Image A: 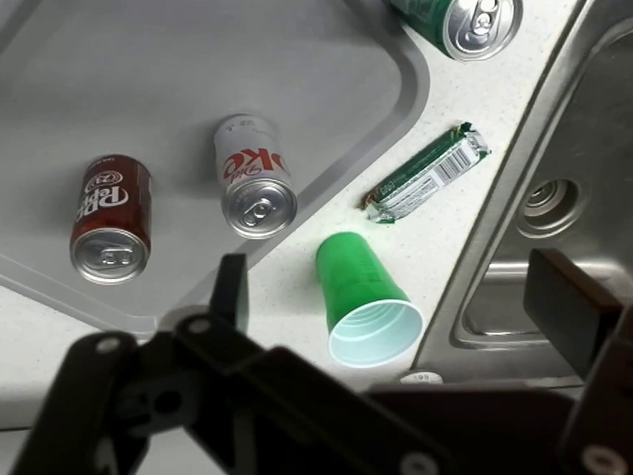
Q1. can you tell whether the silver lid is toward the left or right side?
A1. right

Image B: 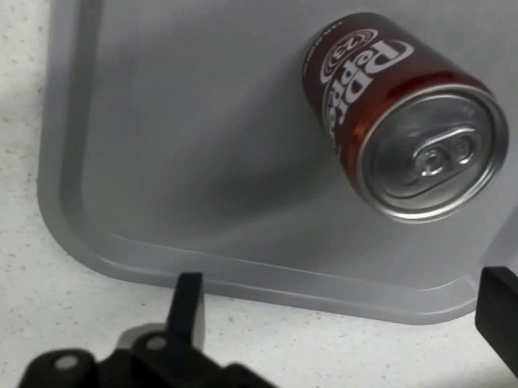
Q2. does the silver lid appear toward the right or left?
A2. right

